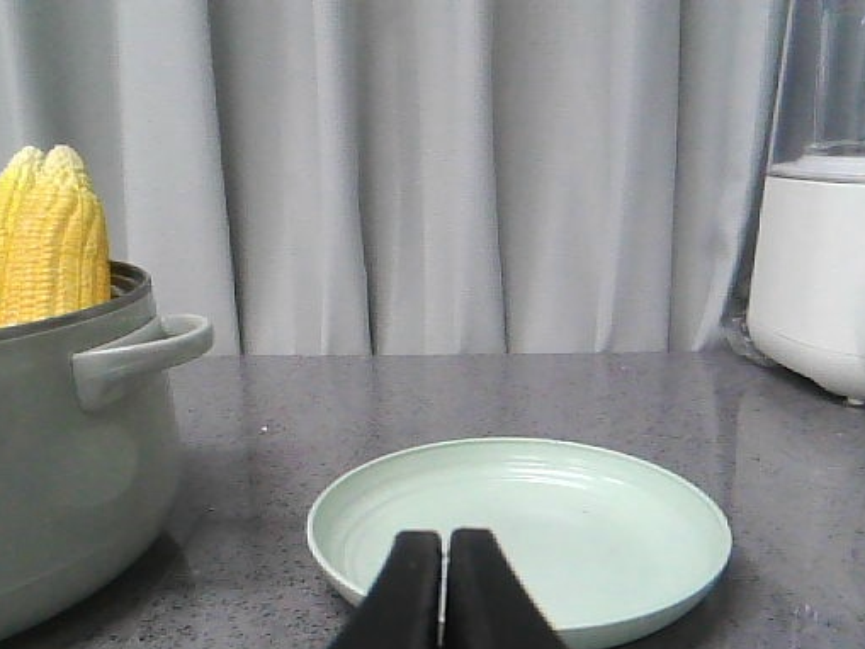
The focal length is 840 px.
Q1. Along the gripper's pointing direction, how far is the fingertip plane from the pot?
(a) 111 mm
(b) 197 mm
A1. b

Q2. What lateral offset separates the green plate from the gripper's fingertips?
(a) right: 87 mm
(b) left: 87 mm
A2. a

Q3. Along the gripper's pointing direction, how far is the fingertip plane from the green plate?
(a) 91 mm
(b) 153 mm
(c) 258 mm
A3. c

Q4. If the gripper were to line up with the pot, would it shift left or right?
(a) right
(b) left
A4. b

